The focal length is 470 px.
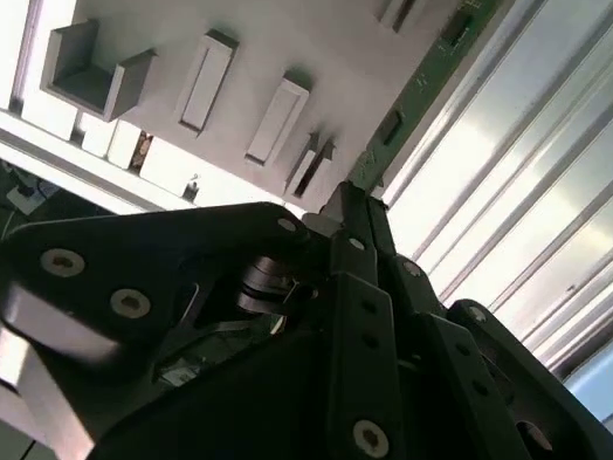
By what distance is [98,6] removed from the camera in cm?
26.0

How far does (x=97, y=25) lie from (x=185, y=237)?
0.224m

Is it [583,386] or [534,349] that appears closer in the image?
[583,386]

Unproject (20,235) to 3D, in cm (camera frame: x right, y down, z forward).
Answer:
(-4.7, 0.1, 7.7)

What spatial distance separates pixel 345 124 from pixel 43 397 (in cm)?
23.6

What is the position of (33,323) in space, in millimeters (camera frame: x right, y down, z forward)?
(-42, 14, 71)

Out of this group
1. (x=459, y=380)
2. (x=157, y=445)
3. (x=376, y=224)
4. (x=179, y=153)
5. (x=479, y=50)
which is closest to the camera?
(x=157, y=445)

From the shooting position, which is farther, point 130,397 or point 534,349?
point 534,349

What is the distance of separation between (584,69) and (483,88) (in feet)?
0.187

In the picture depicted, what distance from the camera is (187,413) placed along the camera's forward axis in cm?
6.4

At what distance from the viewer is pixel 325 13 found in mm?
251

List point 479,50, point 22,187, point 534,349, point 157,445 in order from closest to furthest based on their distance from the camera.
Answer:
point 157,445 → point 479,50 → point 534,349 → point 22,187

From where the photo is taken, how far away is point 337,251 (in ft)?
0.395

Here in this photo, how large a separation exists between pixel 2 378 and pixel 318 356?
0.179ft

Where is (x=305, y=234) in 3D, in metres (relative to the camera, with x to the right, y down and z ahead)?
(0.000, 0.001, 0.123)

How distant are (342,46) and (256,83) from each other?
53mm

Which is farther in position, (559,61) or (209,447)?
(559,61)

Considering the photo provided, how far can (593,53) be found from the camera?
0.837ft

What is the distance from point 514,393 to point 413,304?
3.0cm

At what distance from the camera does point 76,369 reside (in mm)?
72

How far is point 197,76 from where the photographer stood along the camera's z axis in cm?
26.4

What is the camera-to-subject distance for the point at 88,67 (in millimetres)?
272

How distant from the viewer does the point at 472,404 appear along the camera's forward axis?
0.077 m
